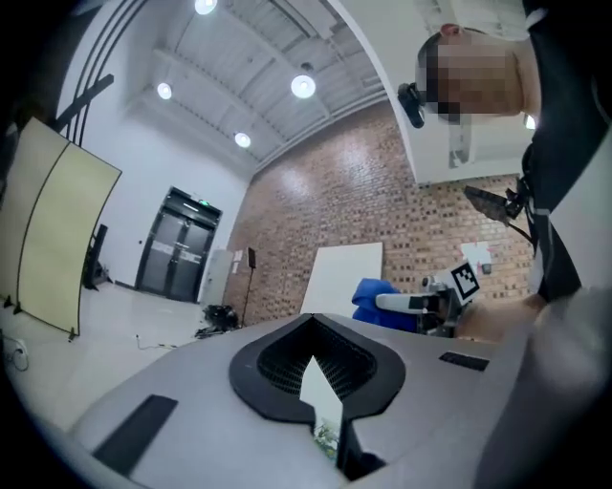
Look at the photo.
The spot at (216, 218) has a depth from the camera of 447 centimetres.
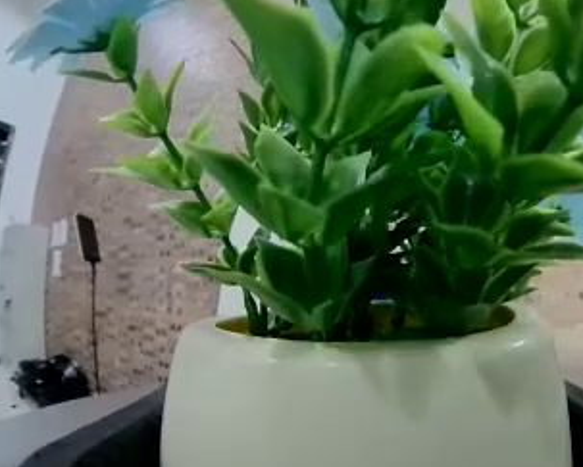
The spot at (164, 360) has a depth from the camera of 212 centimetres.
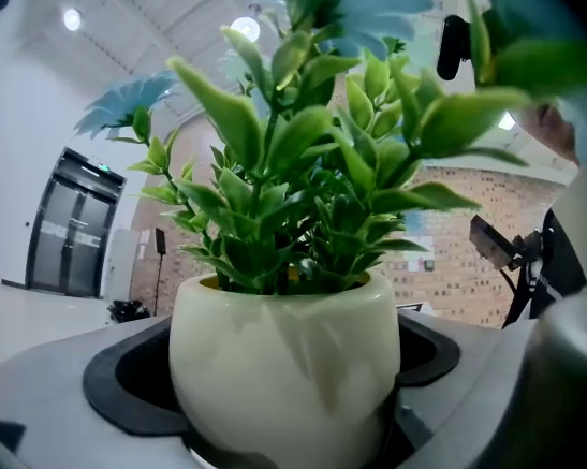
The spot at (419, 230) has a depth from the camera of 134 centimetres.
